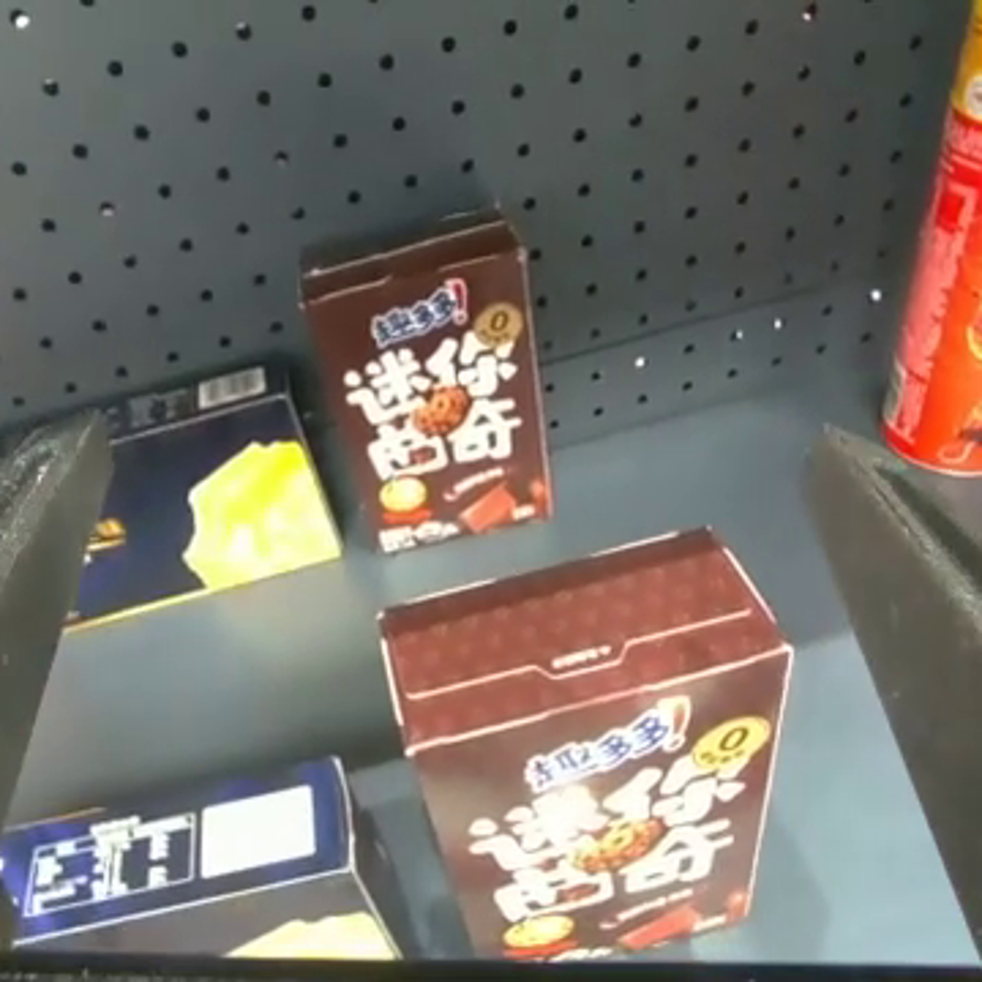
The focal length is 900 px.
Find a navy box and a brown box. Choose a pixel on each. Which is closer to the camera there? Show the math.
Navy box: pixel (216, 519), depth ~ 42.8 cm
Brown box: pixel (593, 669), depth ~ 20.5 cm
Comparison: 20.5 < 42.8
Closer: brown box
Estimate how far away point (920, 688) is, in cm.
9.5
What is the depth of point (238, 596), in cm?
45.6
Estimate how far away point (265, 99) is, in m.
0.349
